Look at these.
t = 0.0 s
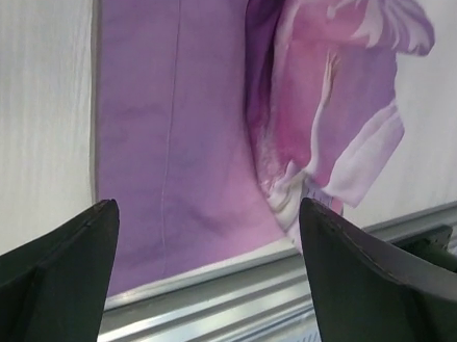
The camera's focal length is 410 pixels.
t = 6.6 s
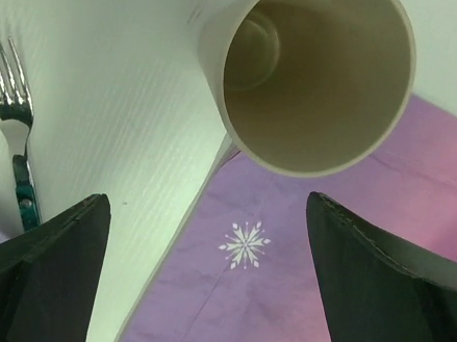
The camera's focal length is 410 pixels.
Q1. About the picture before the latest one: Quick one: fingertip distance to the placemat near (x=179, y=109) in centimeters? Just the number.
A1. 13.3

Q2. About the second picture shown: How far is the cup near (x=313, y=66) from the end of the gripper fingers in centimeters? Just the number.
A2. 13.4

